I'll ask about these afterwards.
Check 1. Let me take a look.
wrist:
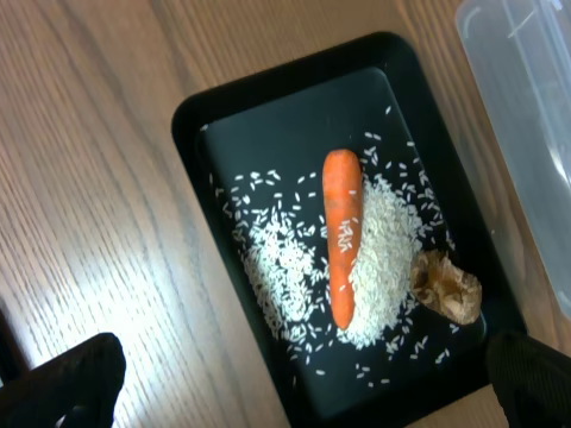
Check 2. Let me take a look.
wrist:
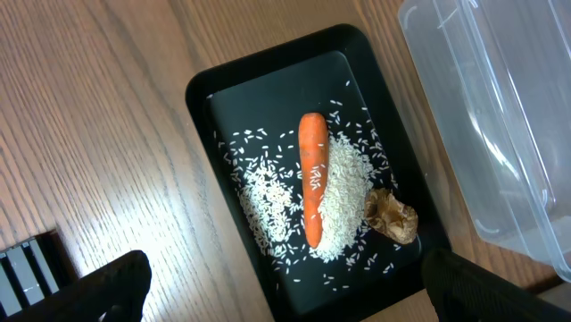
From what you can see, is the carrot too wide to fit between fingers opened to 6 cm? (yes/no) No
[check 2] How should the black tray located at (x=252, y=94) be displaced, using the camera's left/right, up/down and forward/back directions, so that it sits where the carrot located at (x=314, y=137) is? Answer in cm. 6.4 cm right, 4.8 cm down, 1.9 cm back
